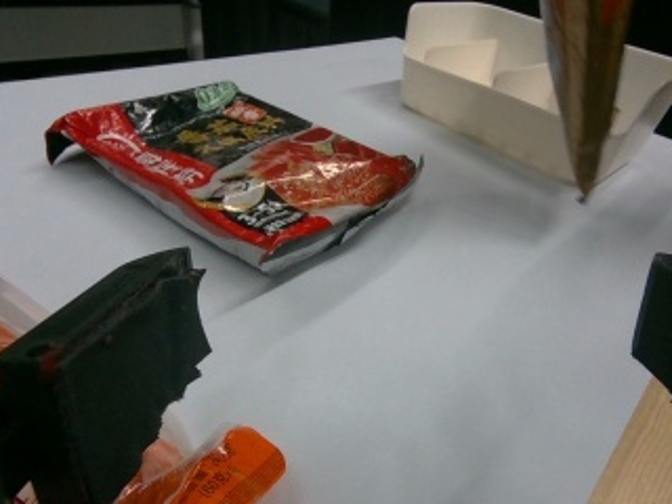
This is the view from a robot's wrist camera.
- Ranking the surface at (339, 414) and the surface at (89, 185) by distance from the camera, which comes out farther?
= surface at (89, 185)
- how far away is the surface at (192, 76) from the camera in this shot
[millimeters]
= 465
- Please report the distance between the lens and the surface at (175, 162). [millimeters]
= 289
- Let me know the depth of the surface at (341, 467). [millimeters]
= 167
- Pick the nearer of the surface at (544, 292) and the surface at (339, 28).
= surface at (544, 292)
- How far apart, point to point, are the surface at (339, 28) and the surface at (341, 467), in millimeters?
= 1582
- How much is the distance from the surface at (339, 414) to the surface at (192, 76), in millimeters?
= 396
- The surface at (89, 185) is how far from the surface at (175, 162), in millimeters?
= 57
